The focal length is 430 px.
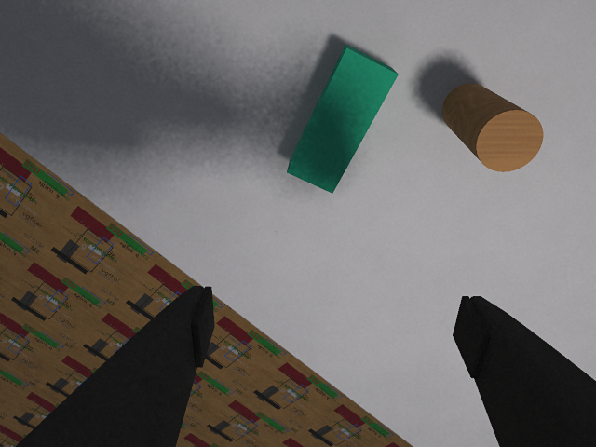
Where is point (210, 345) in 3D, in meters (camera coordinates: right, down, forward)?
(-0.262, 0.368, 1.292)

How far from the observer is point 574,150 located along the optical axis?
0.242 metres

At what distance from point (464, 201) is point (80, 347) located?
54.31 inches

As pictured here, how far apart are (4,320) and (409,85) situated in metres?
1.475

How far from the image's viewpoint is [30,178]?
3.516 ft

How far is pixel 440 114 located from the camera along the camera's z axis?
23.8cm

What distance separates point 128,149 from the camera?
26.0 cm

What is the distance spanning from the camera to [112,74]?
0.787 ft

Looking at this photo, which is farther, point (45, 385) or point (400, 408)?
point (45, 385)

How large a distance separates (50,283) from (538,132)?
52.49 inches

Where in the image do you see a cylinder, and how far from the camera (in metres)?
(493,127), 0.177 metres

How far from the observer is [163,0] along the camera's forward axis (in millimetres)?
221

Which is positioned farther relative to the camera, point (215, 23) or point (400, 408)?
point (400, 408)

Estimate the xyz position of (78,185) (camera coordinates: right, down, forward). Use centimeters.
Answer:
(-13.9, -2.4, 27.3)

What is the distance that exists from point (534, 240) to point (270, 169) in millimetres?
171

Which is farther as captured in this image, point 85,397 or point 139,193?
point 139,193

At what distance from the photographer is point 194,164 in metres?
0.261

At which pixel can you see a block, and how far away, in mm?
[341,118], 220 mm

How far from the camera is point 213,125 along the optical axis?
0.818 ft
